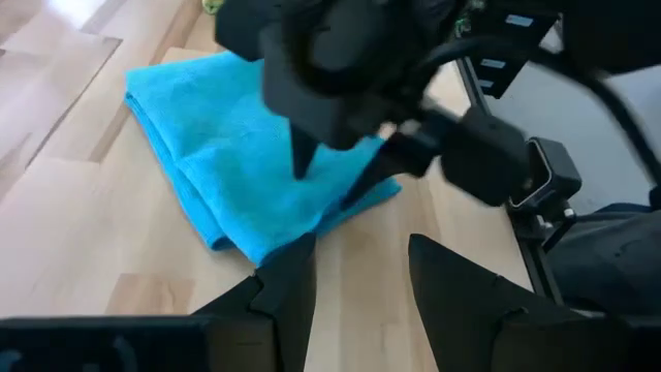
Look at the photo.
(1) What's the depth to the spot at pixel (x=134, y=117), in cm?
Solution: 27.2 centimetres
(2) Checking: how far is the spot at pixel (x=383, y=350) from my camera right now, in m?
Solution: 0.199 metres
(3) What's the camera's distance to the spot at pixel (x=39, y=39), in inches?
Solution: 12.1 inches
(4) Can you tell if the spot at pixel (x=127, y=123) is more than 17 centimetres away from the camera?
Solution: Yes
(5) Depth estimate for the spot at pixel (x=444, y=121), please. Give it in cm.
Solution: 17.3 centimetres
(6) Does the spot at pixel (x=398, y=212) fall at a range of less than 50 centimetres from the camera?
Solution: Yes
